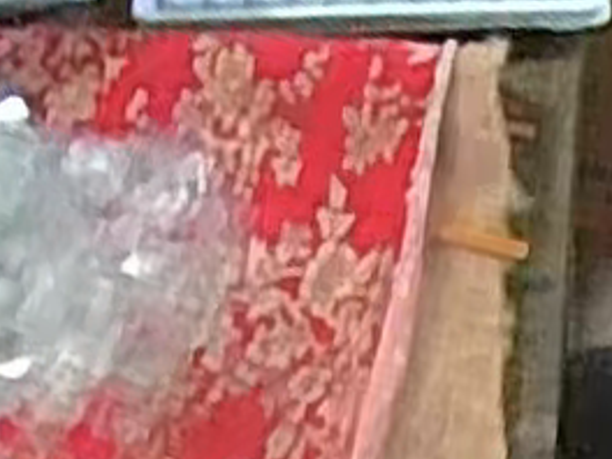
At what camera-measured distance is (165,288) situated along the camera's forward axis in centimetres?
42.1

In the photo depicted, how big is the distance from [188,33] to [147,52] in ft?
0.043

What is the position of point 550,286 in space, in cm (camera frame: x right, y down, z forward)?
(6.0, 1.4, 42.1)

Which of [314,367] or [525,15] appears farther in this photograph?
[525,15]

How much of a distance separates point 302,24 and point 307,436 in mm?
124

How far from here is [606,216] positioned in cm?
115.3

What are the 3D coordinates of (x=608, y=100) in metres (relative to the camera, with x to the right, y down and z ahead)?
(0.188, -0.080, 1.050)

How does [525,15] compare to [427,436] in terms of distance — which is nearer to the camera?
[427,436]

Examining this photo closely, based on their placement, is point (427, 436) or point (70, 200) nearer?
point (427, 436)

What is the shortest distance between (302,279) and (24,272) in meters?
0.068

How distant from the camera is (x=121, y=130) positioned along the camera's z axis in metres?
0.442

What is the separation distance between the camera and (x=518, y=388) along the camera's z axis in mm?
404

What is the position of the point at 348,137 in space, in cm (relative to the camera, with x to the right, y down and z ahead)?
(1.1, -2.3, 42.9)

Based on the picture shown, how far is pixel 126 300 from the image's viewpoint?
419 millimetres

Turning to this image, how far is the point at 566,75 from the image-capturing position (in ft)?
1.485

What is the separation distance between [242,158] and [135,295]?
44mm

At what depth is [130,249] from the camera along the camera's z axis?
427mm

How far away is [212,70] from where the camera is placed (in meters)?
0.440

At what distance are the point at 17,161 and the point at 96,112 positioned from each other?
0.024 m

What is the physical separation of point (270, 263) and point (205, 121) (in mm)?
44

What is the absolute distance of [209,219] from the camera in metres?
0.426
